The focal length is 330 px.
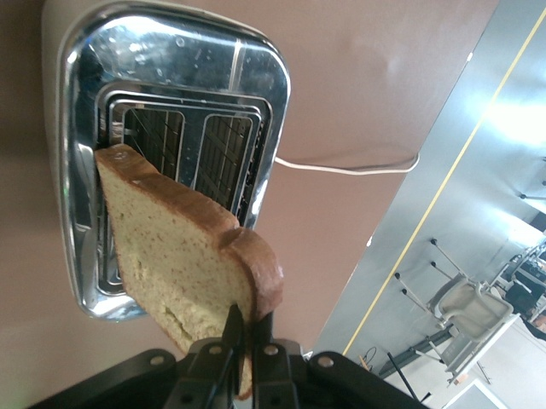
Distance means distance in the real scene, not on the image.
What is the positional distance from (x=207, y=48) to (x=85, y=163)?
102 millimetres

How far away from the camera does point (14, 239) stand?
14.82 inches

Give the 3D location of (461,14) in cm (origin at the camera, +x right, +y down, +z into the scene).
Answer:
(32.4, -33.5, 56.9)

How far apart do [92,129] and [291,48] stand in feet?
1.050

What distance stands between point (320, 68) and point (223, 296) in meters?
0.411

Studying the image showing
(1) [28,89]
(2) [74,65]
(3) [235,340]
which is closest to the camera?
(3) [235,340]

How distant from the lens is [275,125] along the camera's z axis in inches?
10.13

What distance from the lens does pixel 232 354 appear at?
4.64 inches

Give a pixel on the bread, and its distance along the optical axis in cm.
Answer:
[183, 256], 17.1 cm

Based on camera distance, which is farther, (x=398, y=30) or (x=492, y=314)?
(x=492, y=314)

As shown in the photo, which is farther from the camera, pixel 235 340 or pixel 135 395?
pixel 235 340

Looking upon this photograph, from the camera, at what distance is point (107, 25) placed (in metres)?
0.169

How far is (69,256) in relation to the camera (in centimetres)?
23.1

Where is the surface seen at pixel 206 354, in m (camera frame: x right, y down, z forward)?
(-0.024, 0.052, 0.115)

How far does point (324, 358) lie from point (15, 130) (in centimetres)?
36.7

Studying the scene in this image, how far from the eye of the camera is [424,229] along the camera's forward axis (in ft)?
10.314

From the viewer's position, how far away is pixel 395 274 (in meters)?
3.356

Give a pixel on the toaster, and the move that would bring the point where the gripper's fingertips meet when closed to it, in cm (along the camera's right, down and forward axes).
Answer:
[175, 77], offset (-4.9, -13.7, 3.3)

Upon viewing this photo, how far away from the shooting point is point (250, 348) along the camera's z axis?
146mm
